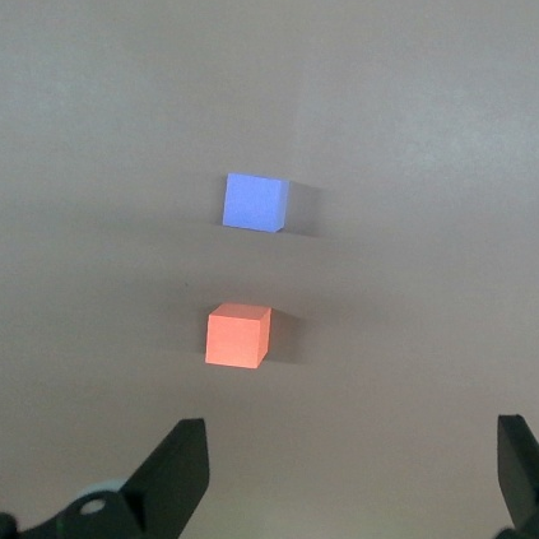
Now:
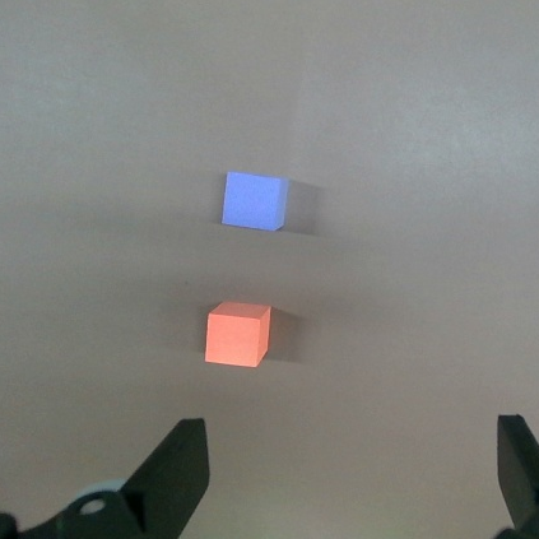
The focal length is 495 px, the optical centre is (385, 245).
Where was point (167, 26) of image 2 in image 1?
[168, 27]
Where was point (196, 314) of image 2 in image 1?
[196, 315]
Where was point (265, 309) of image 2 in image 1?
[265, 310]
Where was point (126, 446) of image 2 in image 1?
[126, 447]
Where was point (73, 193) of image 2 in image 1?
[73, 194]
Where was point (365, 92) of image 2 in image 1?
[365, 94]
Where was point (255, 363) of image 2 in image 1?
[255, 365]
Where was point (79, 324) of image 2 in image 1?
[79, 325]
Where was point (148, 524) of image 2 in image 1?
on the gripper
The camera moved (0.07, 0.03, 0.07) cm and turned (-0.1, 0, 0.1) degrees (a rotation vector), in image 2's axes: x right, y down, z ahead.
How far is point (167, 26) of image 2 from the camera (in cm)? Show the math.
Same point in image 1: (168, 27)
Lens distortion: small
Corrected for the turn = (168, 27) rotated by (0.1, 0, -0.1) degrees = (167, 26)
Parallax in x = 167 - 167 = 0 px, too small to triangulate
Estimated depth ≈ 58.6 cm
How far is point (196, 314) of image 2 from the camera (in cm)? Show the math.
Same point in image 1: (196, 315)
Lens distortion: small
Corrected for the turn = (196, 315) rotated by (0.1, 0, -0.1) degrees = (196, 314)
Parallax in x = 196 - 196 = 0 px, too small to triangulate
Estimated depth ≈ 64.1 cm
